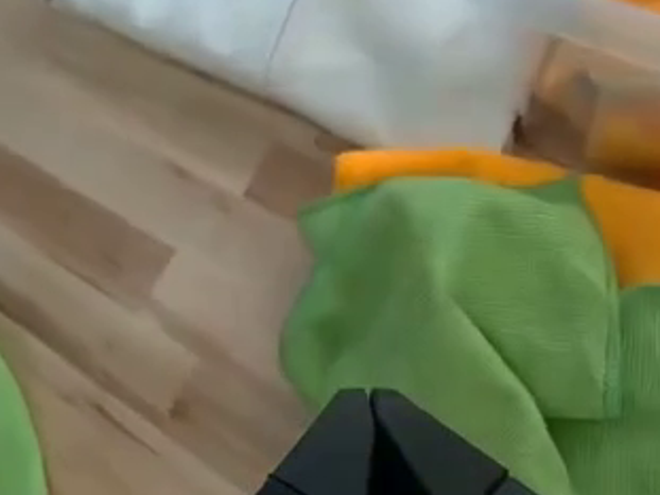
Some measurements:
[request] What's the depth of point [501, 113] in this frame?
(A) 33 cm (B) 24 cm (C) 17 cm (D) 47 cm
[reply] A
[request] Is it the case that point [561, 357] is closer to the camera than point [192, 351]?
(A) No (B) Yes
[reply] B
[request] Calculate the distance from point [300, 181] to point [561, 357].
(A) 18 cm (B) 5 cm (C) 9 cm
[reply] A
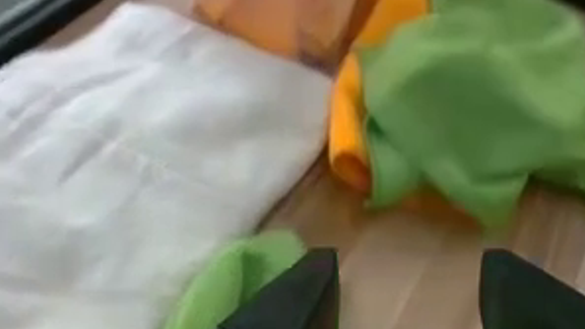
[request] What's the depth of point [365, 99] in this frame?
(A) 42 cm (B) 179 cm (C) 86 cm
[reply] A
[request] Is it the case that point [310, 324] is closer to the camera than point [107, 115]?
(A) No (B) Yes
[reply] B
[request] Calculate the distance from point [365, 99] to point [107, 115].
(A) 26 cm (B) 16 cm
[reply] B
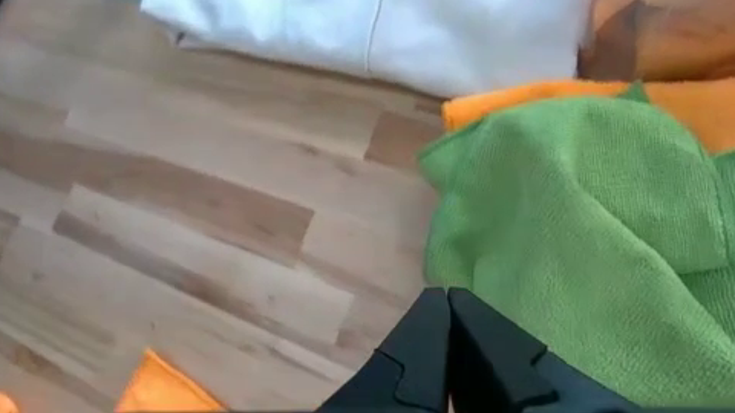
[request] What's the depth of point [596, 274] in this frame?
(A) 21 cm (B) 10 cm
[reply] A
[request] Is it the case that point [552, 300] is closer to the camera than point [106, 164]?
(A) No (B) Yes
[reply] B
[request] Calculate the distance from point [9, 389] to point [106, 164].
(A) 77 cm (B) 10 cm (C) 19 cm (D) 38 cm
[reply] C
